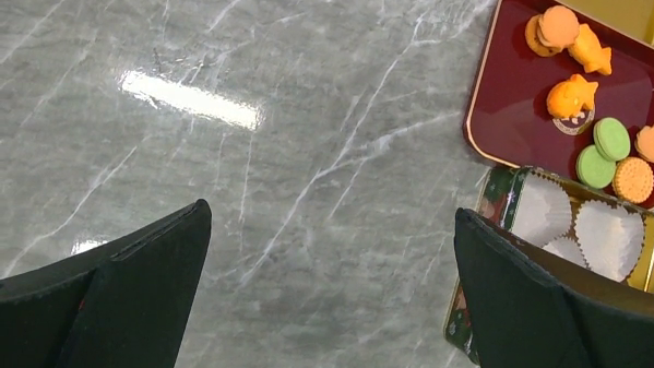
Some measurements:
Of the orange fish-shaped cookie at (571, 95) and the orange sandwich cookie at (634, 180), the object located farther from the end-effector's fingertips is the orange sandwich cookie.
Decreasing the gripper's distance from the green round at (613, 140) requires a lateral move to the right.
